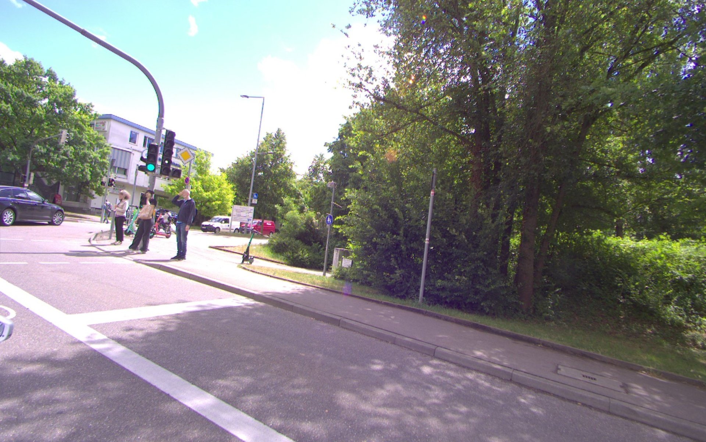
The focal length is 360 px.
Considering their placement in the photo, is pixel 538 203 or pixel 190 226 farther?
pixel 190 226

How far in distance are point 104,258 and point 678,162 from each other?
42.0ft

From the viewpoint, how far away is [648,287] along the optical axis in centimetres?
1016

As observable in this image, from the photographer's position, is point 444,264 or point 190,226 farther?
point 190,226

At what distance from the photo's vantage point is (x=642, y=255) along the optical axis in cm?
1123

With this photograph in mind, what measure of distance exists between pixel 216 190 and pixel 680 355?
44.6 m

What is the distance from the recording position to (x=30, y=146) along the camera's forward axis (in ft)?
92.4

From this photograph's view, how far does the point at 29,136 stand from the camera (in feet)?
103

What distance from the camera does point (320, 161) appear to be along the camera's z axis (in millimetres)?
37224

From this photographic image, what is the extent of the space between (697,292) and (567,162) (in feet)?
20.8

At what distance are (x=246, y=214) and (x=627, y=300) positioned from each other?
22568 mm

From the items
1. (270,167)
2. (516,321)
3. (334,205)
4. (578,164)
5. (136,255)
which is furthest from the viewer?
(270,167)

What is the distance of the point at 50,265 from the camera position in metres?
7.31

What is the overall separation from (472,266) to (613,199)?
19.0ft

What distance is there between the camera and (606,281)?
35.2ft

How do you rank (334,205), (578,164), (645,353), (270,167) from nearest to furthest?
(645,353) → (578,164) → (334,205) → (270,167)

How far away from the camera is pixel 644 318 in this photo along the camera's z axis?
31.1 feet

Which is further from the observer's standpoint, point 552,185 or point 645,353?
point 552,185

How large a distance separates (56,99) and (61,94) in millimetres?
1340

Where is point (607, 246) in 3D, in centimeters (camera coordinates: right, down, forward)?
(817, 49, 1171)

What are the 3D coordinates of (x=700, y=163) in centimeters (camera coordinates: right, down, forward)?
(548, -102, 575)

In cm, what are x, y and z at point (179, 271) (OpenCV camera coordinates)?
(-396, 88, 819)

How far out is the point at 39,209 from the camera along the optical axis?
1502 cm
